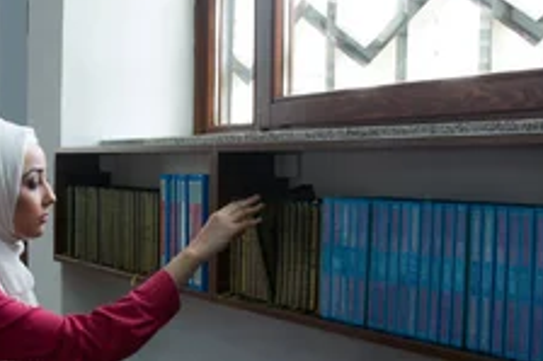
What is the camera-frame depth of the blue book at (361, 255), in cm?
192.3
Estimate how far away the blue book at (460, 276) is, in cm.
170.5
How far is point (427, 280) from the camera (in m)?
1.771
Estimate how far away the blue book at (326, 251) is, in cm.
200.4
